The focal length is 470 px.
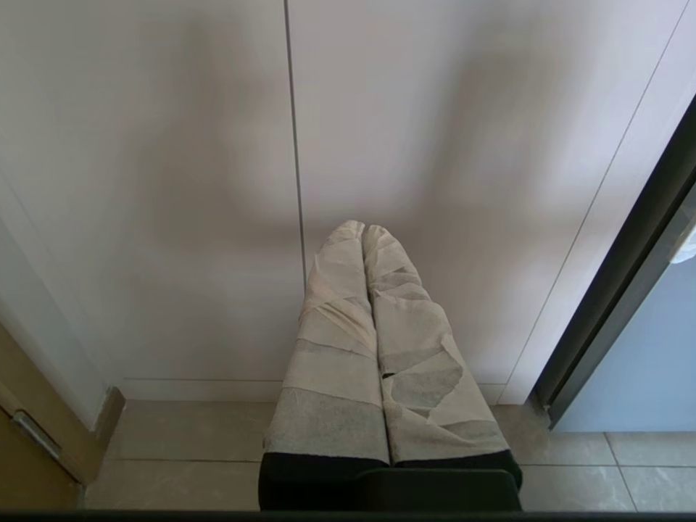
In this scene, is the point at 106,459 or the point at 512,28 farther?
the point at 106,459

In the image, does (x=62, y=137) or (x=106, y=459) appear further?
(x=106, y=459)

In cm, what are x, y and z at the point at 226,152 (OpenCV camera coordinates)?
(-16.6, -14.8, 63.7)

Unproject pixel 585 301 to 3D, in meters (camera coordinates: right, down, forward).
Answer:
(0.465, 0.081, 0.950)

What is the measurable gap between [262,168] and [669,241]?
0.608 metres

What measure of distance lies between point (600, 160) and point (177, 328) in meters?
0.768

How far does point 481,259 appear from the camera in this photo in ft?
2.657

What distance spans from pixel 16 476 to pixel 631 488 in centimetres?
117.3

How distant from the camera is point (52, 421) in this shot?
2.457ft

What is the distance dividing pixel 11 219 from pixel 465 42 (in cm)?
68.0

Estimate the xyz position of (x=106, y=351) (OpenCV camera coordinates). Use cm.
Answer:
(-49.2, 18.6, 93.0)

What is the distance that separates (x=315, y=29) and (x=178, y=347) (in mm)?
669

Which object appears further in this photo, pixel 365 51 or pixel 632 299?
pixel 632 299

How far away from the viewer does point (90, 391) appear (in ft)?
2.981

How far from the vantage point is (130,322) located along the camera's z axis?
0.872 m

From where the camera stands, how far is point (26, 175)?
0.631 metres

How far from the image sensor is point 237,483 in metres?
0.956

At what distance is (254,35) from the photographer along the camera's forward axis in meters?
0.534

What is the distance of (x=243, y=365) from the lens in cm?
99.7

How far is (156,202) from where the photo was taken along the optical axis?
0.685 meters

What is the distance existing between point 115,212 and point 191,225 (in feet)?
0.365
